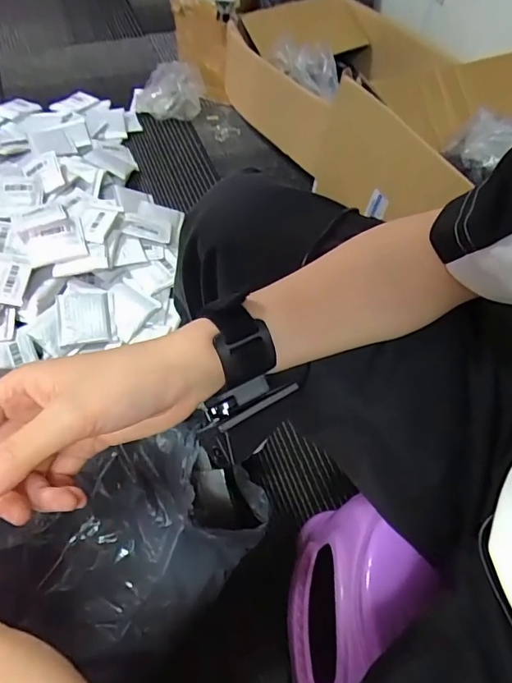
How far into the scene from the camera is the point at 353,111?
130.3 cm

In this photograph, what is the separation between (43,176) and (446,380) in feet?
3.430

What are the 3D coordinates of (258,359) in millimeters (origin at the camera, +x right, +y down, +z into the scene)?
(1, 10, 270)

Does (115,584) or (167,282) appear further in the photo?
(167,282)

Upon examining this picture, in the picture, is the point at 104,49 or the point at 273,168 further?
the point at 104,49

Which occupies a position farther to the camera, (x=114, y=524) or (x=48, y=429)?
(x=114, y=524)

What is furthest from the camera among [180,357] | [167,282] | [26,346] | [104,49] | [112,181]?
[104,49]

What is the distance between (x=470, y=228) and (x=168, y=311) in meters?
0.751

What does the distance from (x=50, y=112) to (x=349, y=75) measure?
93.3 centimetres

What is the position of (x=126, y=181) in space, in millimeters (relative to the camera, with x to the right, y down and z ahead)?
(-335, -416, 1204)

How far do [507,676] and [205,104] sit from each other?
4.904ft

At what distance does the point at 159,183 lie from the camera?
121.9 centimetres

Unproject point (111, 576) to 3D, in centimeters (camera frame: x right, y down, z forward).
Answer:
(-16.8, 27.3, 54.0)

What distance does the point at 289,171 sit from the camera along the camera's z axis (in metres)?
1.293

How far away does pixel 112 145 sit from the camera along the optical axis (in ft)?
4.232

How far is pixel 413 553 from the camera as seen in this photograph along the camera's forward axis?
1.501ft

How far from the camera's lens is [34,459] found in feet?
0.691

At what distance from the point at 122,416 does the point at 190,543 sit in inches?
14.36

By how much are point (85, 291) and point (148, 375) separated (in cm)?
78.6

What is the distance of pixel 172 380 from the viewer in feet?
0.797

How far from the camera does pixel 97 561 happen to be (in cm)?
54.8

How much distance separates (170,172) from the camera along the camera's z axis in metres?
1.262

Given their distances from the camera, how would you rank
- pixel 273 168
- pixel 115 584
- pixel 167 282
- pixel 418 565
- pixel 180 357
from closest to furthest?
pixel 180 357 → pixel 418 565 → pixel 115 584 → pixel 167 282 → pixel 273 168
